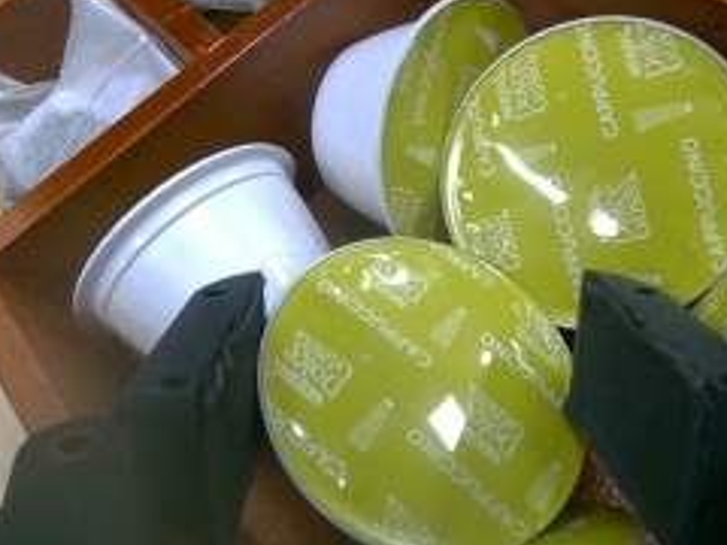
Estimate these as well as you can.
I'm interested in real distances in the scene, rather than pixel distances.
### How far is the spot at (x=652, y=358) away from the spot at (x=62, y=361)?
The distance is about 3.7in.

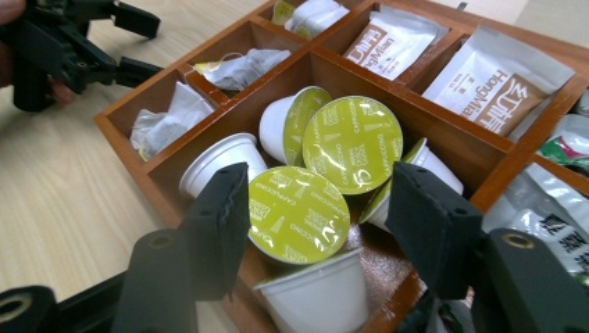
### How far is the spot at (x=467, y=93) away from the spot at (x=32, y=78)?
The distance is about 13.5in.

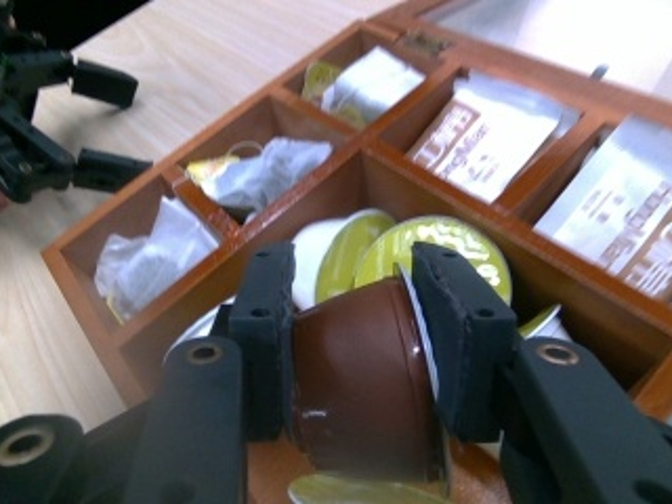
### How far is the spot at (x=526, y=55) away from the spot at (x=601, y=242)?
The distance is about 3.8in.

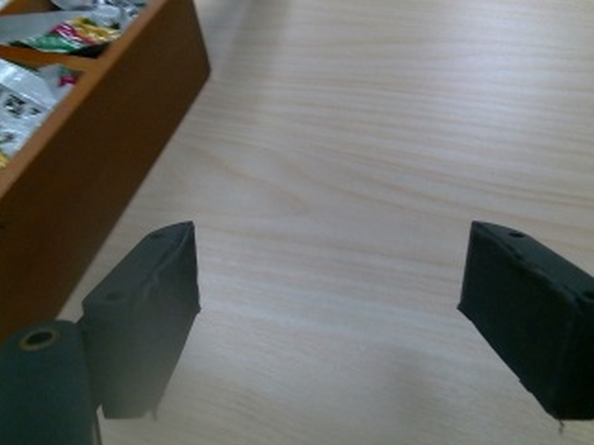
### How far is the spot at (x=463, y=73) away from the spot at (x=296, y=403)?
The distance is about 7.1in.

